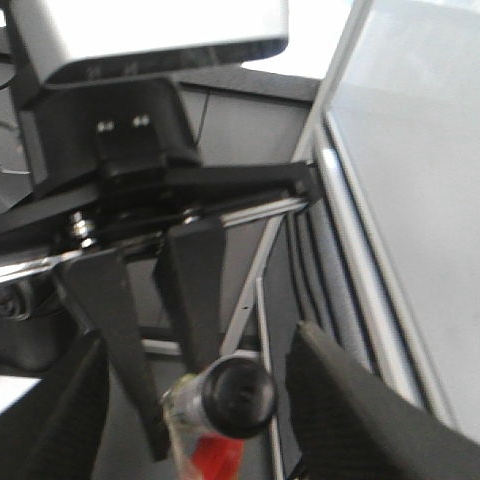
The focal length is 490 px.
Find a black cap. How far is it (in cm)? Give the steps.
Position in the image: (240, 390)
Edges: (239, 358), (239, 437)
Apparent span = 437 - 358 = 79 px
Real span ≈ 1.4 cm
Distance = focal length · real span / apparent span = 490 · 1.4 / 79 = 8.7 cm
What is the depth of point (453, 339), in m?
0.396
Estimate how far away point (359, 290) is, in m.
0.558
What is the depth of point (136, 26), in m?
0.117
